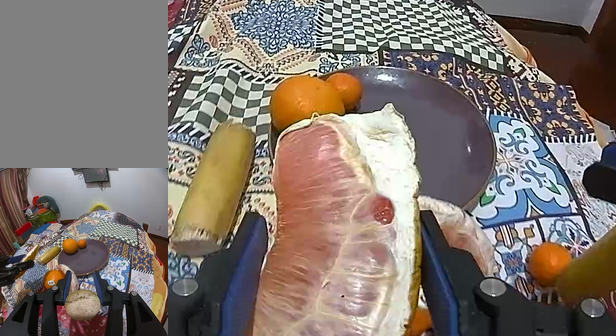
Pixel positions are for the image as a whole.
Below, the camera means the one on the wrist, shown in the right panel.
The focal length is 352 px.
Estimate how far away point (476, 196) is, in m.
0.247
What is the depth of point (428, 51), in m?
0.428
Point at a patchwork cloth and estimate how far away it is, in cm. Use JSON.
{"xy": [283, 20], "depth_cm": 46.9}
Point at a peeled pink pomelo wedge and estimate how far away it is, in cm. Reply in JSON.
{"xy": [340, 249], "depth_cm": 9.8}
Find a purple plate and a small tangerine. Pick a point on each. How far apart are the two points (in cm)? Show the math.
Purple plate: at (449, 135), depth: about 31.3 cm
Small tangerine: at (347, 89), depth: about 31.8 cm
Offset across the image: about 10.2 cm
Depth offset = 31.8 - 31.3 = 0.5 cm
Distance = sqrt(offset across the image^2 + depth offset^2) = sqrt(10.2^2 + 0.5^2) = 10.2 cm
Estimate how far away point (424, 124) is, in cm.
32.3
